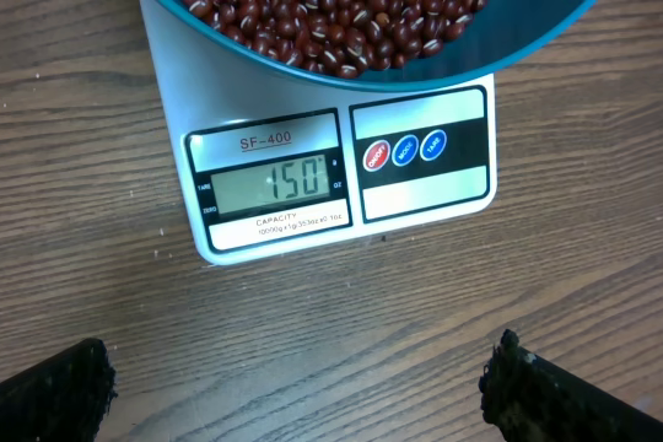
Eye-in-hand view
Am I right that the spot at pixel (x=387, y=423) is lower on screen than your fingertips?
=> Yes.
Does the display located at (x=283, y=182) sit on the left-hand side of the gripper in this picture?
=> yes
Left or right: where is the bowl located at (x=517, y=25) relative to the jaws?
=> Right, no doubt.
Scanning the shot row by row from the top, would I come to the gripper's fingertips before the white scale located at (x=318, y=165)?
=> No.
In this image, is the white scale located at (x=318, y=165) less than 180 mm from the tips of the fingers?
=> yes
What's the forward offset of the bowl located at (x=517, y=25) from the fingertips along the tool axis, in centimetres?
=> 6 cm in the pointing direction.
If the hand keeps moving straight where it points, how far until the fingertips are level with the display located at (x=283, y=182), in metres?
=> 0.10 m from the fingertips.
